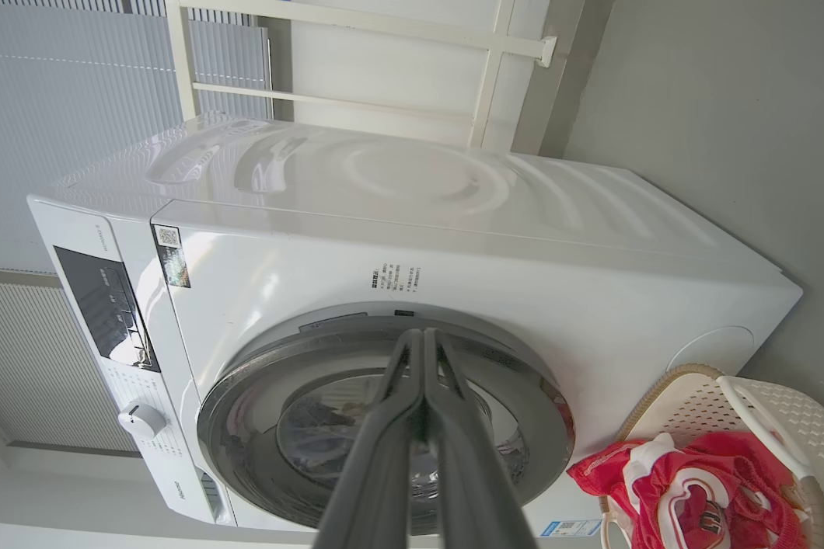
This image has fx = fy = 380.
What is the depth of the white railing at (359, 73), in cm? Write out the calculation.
Actual span ~ 95.4 cm
Opposite edges: (176, 73), (497, 73)
Span in pixels = 497 - 176 = 321 px
Distance = focal length * actual span / span in pixels = 380 * 95.4 / 321 = 112.9 cm
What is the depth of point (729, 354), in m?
0.477
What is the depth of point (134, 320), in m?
0.439
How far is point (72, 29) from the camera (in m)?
1.083
